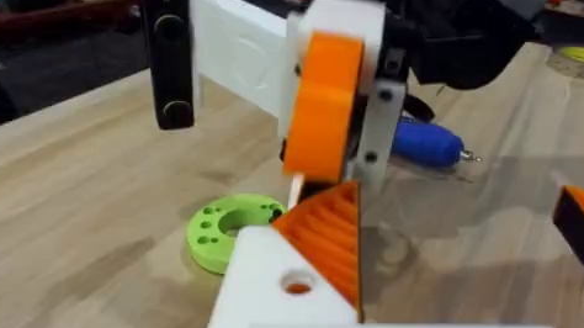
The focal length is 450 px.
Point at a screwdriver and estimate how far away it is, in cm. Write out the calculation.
Location: (426, 143)
Endpoints: (432, 167), (443, 128)
Size in the image = √((443 − 432)² + (167 − 128)²) = 41 px
Physical size ≈ 4.5 cm
Depth = focal length × physical size / size in the image = 450 × 4.5 / 41 = 49.4 cm
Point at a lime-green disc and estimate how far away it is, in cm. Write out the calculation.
Location: (235, 211)
Endpoints: (193, 259), (257, 195)
Size in the image = √((257 − 193)² + (259 − 195)²) = 91 px
Physical size ≈ 8.3 cm
Depth = focal length × physical size / size in the image = 450 × 8.3 / 91 = 41.0 cm
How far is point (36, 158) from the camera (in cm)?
49.0
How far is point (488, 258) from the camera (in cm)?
39.9
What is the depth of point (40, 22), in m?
1.255
